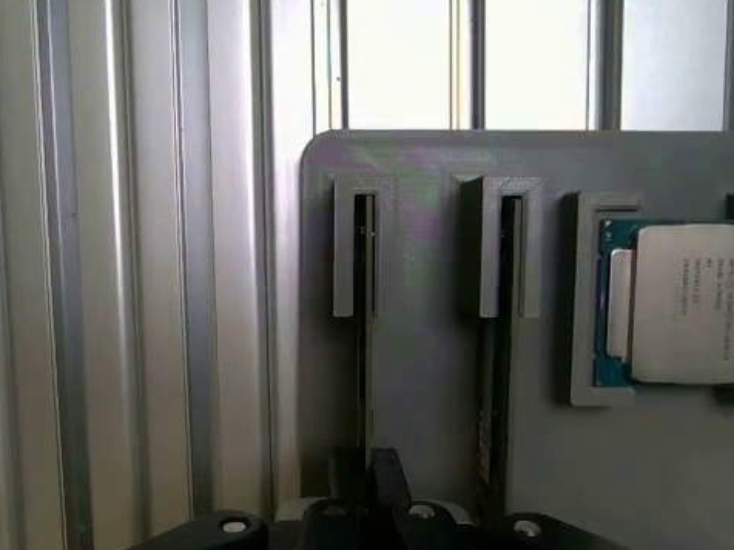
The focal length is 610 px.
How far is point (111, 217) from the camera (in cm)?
17.9
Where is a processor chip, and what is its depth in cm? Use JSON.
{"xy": [705, 278], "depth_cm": 15.6}
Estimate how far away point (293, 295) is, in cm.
17.9
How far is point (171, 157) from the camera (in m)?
0.178
